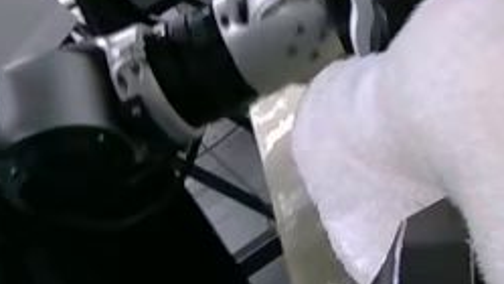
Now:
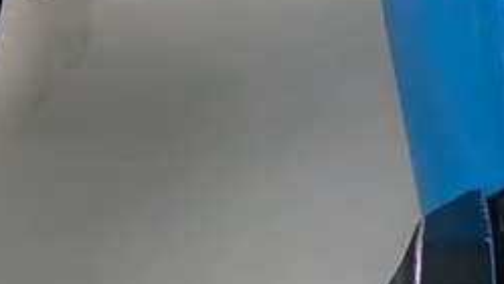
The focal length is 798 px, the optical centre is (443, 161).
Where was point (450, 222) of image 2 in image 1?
on the gripper
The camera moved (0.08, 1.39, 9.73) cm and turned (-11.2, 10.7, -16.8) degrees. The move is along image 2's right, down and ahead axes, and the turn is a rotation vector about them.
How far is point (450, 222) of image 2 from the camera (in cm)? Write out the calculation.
In image 1: it moves with the camera, so can't triangulate
Estimated depth: about 8.0 cm
